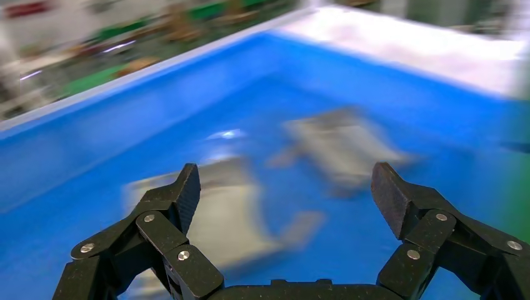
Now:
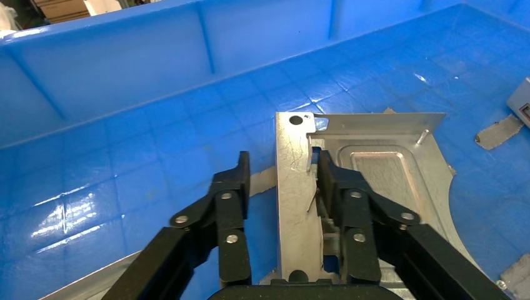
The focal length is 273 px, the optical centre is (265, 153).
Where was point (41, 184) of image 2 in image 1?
out of view
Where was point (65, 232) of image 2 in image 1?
out of view
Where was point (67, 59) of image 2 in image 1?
out of view
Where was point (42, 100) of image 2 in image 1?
out of view
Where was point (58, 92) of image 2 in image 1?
out of view
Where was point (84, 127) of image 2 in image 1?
out of view
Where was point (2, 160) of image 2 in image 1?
out of view
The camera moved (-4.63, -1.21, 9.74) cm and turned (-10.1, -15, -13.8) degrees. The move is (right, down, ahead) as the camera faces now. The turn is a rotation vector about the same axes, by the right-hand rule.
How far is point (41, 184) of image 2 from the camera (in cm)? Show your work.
In image 1: out of view, so can't triangulate
Estimated depth ≈ 23.5 cm
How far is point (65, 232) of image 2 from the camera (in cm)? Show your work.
In image 1: out of view, so can't triangulate
Estimated depth ≈ 20.6 cm
